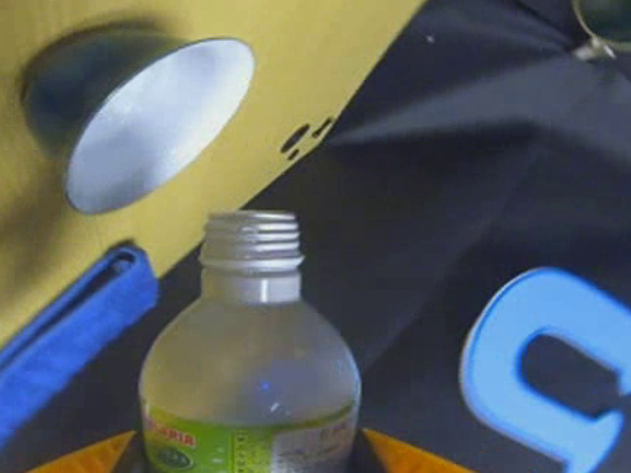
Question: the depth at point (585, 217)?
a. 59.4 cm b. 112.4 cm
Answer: a

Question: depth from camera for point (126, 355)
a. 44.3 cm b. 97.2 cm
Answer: a

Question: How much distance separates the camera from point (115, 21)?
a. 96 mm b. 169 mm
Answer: b

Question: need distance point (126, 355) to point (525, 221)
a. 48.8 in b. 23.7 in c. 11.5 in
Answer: b

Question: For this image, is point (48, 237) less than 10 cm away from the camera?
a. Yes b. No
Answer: b

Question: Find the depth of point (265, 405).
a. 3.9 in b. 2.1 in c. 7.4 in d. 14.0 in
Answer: a

